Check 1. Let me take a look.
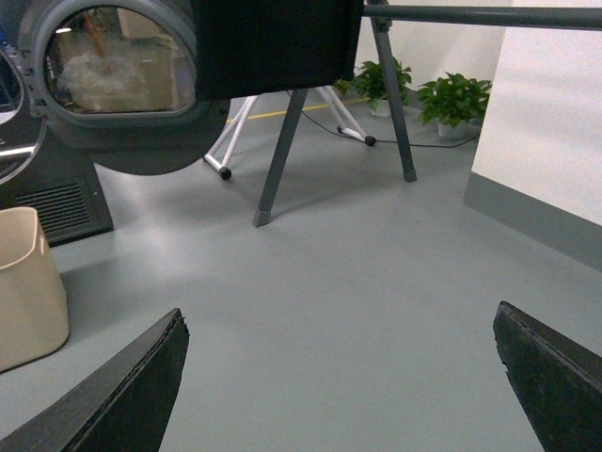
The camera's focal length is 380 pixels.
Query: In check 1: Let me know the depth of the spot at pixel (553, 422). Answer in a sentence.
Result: The spot at pixel (553, 422) lies at roughly 79 millimetres from the camera.
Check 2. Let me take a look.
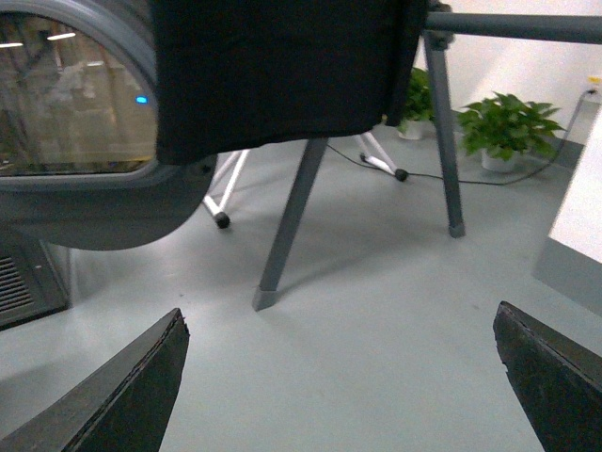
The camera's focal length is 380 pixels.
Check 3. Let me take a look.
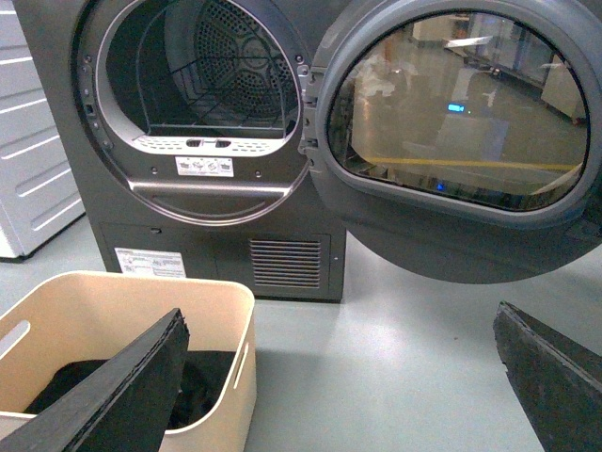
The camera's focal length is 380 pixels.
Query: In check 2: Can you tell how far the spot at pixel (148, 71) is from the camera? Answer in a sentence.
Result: The z-distance from the camera to the spot at pixel (148, 71) is 448 millimetres.
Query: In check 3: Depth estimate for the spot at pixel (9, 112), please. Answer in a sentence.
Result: The z-distance from the camera to the spot at pixel (9, 112) is 944 millimetres.
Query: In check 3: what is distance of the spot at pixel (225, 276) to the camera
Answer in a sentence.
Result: Measured from the camera, the spot at pixel (225, 276) is 890 millimetres away.
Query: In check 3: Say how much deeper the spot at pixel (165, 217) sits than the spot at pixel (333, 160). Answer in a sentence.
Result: From the camera, the spot at pixel (165, 217) is more distant than the spot at pixel (333, 160) by 232 millimetres.
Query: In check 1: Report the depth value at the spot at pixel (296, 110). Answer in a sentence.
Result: From where the picture was taken, the spot at pixel (296, 110) is about 1070 millimetres away.
